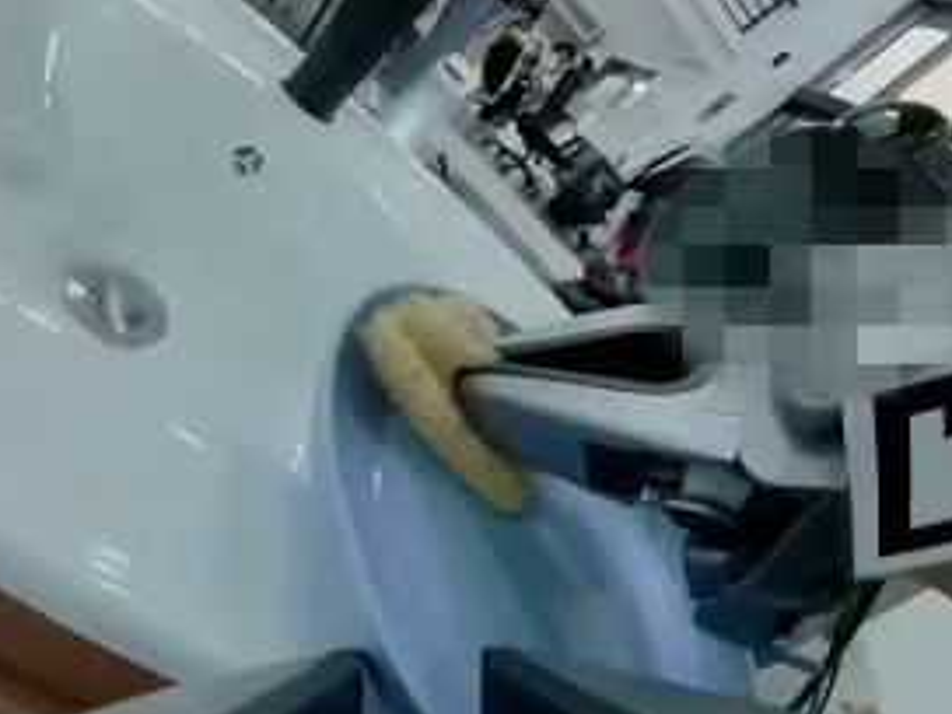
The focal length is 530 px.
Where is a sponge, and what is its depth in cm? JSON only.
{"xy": [421, 337], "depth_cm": 17.9}
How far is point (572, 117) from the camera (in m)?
3.813
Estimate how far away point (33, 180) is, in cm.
24.8
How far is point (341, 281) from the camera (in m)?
0.337
